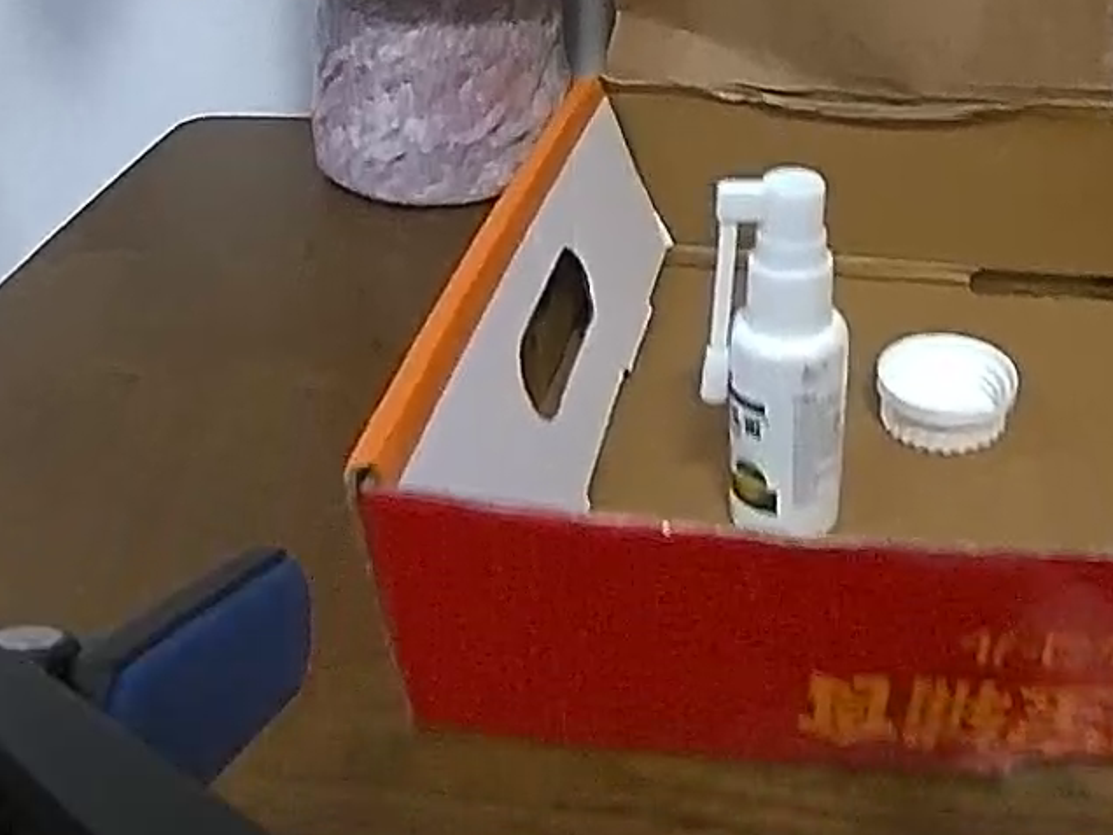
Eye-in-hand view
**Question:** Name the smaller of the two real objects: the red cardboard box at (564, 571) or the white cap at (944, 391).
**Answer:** the white cap

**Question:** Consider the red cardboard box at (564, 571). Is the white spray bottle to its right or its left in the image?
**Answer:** right

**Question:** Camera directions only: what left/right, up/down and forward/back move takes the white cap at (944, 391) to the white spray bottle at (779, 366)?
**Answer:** left: 2.0 in / up: 0.6 in / back: 2.6 in

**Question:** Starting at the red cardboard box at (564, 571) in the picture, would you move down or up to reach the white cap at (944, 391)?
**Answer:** up

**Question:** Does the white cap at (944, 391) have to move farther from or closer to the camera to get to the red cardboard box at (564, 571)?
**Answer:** closer

